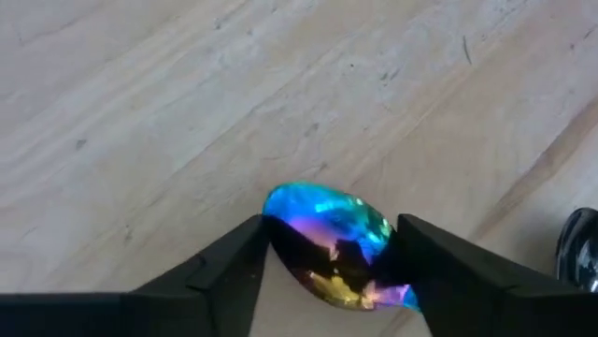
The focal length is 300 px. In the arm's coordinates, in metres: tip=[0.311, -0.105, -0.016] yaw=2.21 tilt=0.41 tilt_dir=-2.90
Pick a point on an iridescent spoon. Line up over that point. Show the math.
Iridescent spoon: pixel (338, 245)
Spot straight below the gripper: (329, 224)
Offset right in the picture ≈ -0.002 m
Offset up in the picture ≈ -0.003 m
Picture right, in the arm's axes = (cos(yaw), sin(yaw)) = (cos(2.21), sin(2.21)) = (-0.597, 0.803)
Picture up, in the arm's axes = (-sin(yaw), cos(yaw)) = (-0.803, -0.597)
Move = offset right × picture right + offset up × picture up = -0.002 × (-0.597, 0.803) + (-0.003) × (-0.803, -0.597) = (0.004, 0.000) m
Target = tip + move = (0.311, -0.105) + (0.004, 0.000) = (0.315, -0.105) m
Length of the move = √(0.004² + 0.000²) = 0.004 m
Already lined up (within 0.02 m)? 0.004 < 0.02, so yes
